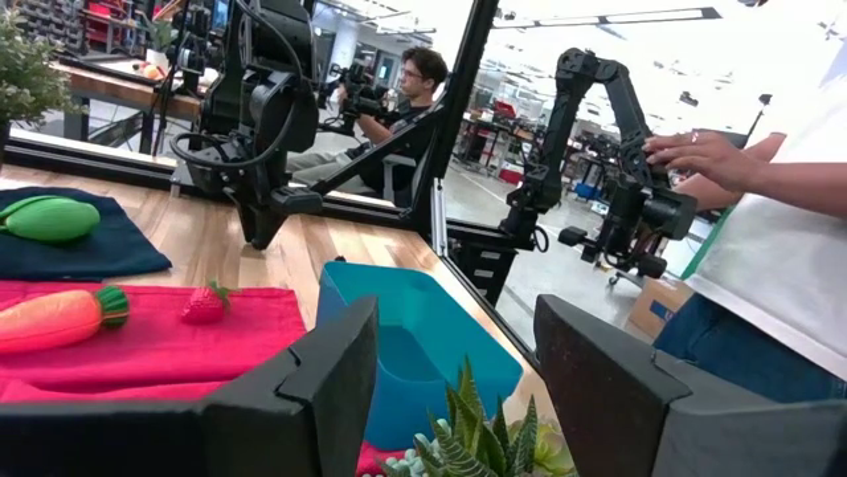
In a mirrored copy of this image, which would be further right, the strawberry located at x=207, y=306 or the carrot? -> the carrot
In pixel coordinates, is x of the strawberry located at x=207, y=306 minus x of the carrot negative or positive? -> positive
